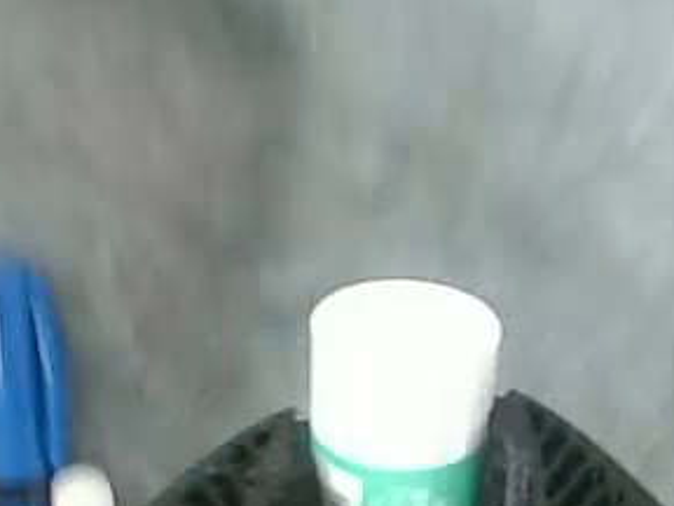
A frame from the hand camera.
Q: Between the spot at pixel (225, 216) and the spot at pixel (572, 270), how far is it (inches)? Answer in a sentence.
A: It's about 2.8 inches.
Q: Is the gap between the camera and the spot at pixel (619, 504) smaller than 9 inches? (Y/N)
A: Y.
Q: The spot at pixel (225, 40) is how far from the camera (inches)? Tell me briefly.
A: Depth: 8.8 inches.
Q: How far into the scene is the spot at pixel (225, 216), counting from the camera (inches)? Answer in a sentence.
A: I'd estimate 8.7 inches.
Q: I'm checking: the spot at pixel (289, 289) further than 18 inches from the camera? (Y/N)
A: N.
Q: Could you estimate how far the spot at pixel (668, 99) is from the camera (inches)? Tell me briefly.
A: Depth: 8.6 inches.
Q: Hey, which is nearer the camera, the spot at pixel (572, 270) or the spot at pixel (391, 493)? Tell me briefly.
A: The spot at pixel (391, 493).
